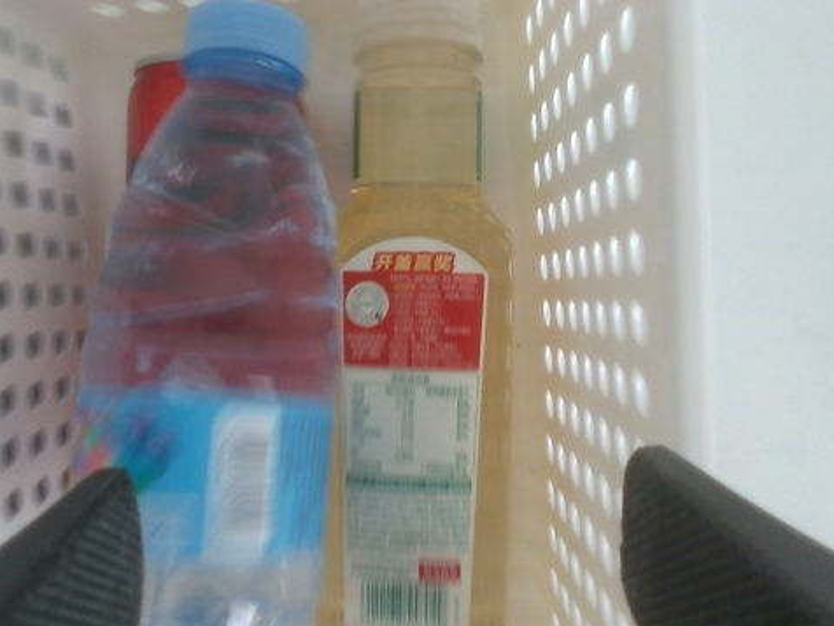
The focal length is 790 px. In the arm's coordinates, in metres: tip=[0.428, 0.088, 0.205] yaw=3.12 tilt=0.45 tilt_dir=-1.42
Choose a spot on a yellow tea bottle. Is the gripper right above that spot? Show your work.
Yellow tea bottle: at (419, 351)
Spot straight below the gripper: (417, 438)
Offset right in the image ≈ 0.002 m
Offset up in the image ≈ 0.025 m
Image right, in the arm's axes = (cos(yaw), sin(yaw)) = (cos(3.12), sin(3.12)) = (-1.000, 0.022)
Image up, in the arm's axes = (-sin(yaw), cos(yaw)) = (-0.022, -1.000)
Move = offset right * image right + offset up * image up = 0.002 * (-1.000, 0.022) + 0.025 * (-0.022, -1.000) = (-0.003, -0.025) m
New position = tip + move = (0.428, 0.088) + (-0.003, -0.025) = (0.425, 0.063) m
Distance to move = sqrt((-0.003)^2 + (-0.025)^2) = 0.025 m
Lined up (within 0.02 m)? 0.025 >= 0.02, so no
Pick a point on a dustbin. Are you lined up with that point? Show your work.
Dustbin: at (600, 263)
Spot straight below the gripper: (417, 438)
Offset right in the image ≈ 0.053 m
Offset up in the image ≈ 0.047 m
Image right, in the arm's axes = (cos(yaw), sin(yaw)) = (cos(3.12), sin(3.12)) = (-1.000, 0.022)
Image up, in the arm's axes = (-sin(yaw), cos(yaw)) = (-0.022, -1.000)
Move = offset right * image right + offset up * image up = 0.053 * (-1.000, 0.022) + 0.047 * (-0.022, -1.000) = (-0.054, -0.046) m
New position = tip + move = (0.428, 0.088) + (-0.054, -0.046) = (0.374, 0.042) m
Distance to move = sqrt((-0.054)^2 + (-0.046)^2) = 0.071 m
Lined up (within 0.02 m)? 0.071 >= 0.02, so no
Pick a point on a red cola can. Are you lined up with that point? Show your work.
Red cola can: at (162, 106)
Spot straight below the gripper: (417, 438)
Offset right in the image ≈ -0.065 m
Offset up in the image ≈ 0.097 m
Image right, in the arm's axes = (cos(yaw), sin(yaw)) = (cos(3.12), sin(3.12)) = (-1.000, 0.022)
Image up, in the arm's axes = (-sin(yaw), cos(yaw)) = (-0.022, -1.000)
Move = offset right * image right + offset up * image up = -0.065 * (-1.000, 0.022) + 0.097 * (-0.022, -1.000) = (0.063, -0.098) m
New position = tip + move = (0.428, 0.088) + (0.063, -0.098) = (0.491, -0.010) m
Distance to move = sqrt(0.063^2 + (-0.098)^2) = 0.117 m
Lined up (within 0.02 m)? 0.117 >= 0.02, so no
